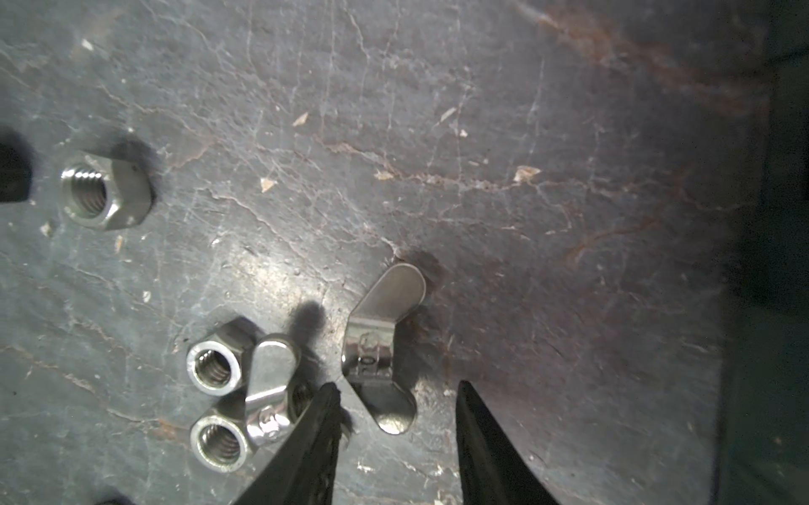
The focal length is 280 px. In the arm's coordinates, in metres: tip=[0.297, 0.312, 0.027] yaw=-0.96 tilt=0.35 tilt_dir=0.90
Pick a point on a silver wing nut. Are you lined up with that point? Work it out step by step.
Silver wing nut: pixel (376, 345)
Spot straight below the gripper: (395, 398)
Gap right in the picture ≈ -0.007 m
Gap up in the picture ≈ 0.017 m
Picture right, in the arm's axes = (cos(yaw), sin(yaw)) = (cos(-0.96), sin(-0.96)) = (0.574, -0.819)
Picture up, in the arm's axes = (-sin(yaw), cos(yaw)) = (0.819, 0.574)
Move = gap right × picture right + gap up × picture up = -0.007 × (0.574, -0.819) + 0.017 × (0.819, 0.574) = (0.010, 0.015) m
Goal = tip + move = (0.297, 0.312) + (0.010, 0.015) = (0.307, 0.327) m
Length of the move = √(0.010² + 0.015²) = 0.018 m
Lined up (within 0.02 m)? 0.018 < 0.02, so yes
